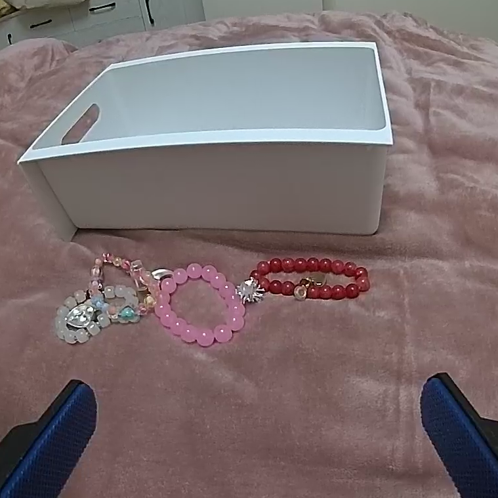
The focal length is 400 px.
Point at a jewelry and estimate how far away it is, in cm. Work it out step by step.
Position in the image: (188, 332)
Endpoints: (172, 333), (226, 279)
Size in the image = √((226 - 172)² + (333 - 279)²) = 76 px
Physical size ≈ 5.6 cm
Depth = focal length × physical size / size in the image = 400 × 5.6 / 76 = 29.5 cm
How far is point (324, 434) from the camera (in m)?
0.21
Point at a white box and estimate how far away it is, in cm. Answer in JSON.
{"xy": [265, 136], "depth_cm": 24.2}
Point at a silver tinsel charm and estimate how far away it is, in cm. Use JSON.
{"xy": [250, 290], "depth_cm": 28.8}
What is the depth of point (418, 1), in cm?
102.8
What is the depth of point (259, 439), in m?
0.21
